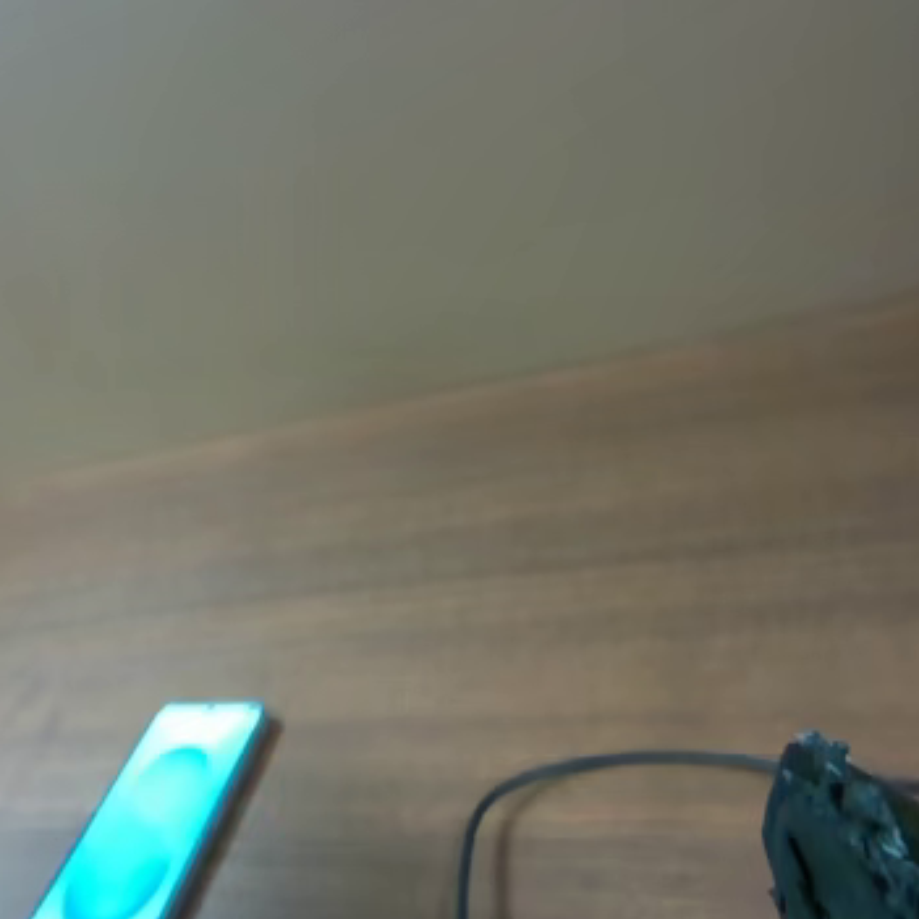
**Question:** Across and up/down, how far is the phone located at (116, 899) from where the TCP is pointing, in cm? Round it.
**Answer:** left: 10 / down: 23

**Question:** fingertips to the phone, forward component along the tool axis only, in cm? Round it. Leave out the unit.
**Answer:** 17

